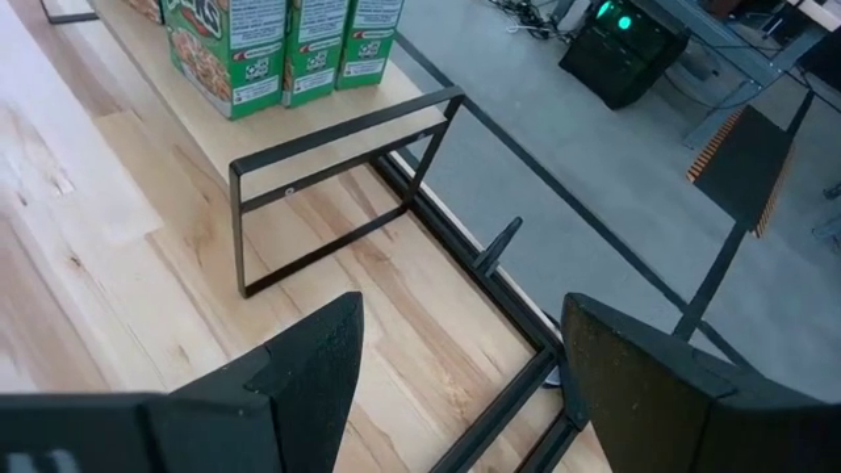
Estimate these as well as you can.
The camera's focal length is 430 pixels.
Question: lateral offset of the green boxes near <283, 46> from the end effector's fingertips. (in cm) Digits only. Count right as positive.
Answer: -10.7

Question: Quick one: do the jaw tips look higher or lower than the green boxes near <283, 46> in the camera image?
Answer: lower

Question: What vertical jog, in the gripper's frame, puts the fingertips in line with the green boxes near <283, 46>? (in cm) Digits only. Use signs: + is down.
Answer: -7.7

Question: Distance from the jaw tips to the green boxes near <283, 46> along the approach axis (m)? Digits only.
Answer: 0.214

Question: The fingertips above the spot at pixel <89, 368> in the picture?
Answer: yes

